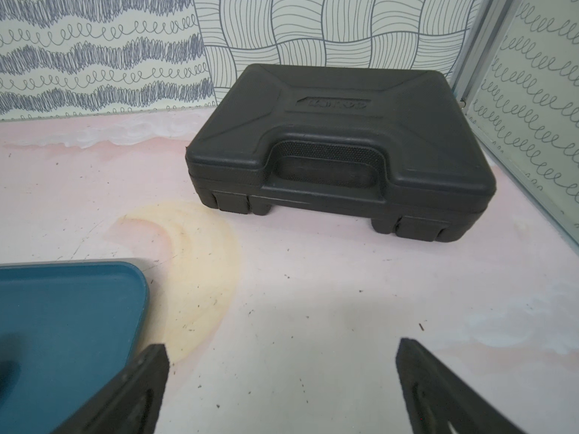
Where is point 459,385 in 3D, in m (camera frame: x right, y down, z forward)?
(0.047, 0.043, 0.072)

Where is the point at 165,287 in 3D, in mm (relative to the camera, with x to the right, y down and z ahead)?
(-97, 51, 193)

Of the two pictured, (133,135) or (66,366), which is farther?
(133,135)

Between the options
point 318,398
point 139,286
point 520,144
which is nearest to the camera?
point 318,398

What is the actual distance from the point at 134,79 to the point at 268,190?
33.1 centimetres

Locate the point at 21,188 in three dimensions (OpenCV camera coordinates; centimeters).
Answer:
(-30.8, -3.1, 27.4)

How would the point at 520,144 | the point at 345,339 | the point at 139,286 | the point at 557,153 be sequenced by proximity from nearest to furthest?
1. the point at 345,339
2. the point at 139,286
3. the point at 557,153
4. the point at 520,144

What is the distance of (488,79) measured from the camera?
0.39 meters

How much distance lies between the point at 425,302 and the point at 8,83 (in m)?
0.61

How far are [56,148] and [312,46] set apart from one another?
0.38 meters

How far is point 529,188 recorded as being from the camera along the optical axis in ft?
0.97

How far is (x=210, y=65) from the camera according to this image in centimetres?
37.3

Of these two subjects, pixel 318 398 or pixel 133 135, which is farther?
pixel 133 135

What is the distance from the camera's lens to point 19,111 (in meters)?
0.39

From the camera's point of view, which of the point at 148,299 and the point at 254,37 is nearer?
the point at 148,299

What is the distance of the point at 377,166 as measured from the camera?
21.2 centimetres

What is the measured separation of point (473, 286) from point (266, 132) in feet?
0.65

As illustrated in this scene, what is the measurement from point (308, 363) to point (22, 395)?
0.17 metres

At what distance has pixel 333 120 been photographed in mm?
223

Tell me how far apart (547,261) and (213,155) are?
0.916 feet

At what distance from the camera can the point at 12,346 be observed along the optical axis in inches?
6.41

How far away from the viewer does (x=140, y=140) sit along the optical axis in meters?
0.33

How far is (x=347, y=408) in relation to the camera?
0.479 ft
